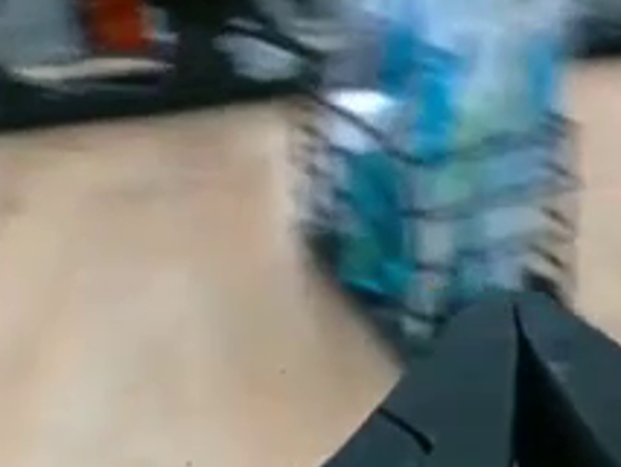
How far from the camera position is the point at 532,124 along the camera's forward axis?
0.35 m

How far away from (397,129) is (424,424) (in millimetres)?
324

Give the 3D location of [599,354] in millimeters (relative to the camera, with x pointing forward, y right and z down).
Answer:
(84, 26, 11)

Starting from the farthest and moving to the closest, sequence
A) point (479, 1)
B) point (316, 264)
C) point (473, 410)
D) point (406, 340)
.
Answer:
1. point (316, 264)
2. point (406, 340)
3. point (479, 1)
4. point (473, 410)

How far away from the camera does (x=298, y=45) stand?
746mm

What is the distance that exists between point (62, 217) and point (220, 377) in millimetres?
205

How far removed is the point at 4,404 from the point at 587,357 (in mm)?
357

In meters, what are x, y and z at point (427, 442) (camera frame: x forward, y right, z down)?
(0.068, 0.009, 0.015)

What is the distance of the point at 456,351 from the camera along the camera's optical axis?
0.09 metres

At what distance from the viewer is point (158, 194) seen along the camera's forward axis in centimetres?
58.1

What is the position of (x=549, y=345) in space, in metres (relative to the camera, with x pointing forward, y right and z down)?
(0.087, 0.023, 0.010)

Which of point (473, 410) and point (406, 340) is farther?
point (406, 340)

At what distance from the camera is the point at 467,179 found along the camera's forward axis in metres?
0.35

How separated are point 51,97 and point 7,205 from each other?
6.45 inches

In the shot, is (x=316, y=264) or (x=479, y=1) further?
(x=316, y=264)

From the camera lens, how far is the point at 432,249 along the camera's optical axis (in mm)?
369

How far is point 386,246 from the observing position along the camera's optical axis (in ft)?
1.35

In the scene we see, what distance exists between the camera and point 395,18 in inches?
15.97

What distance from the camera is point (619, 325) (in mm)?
398

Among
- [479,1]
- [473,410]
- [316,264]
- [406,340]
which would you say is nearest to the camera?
[473,410]

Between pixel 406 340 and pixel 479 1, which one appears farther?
pixel 406 340

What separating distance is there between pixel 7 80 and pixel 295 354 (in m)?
0.42

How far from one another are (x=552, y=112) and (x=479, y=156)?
1.40 inches
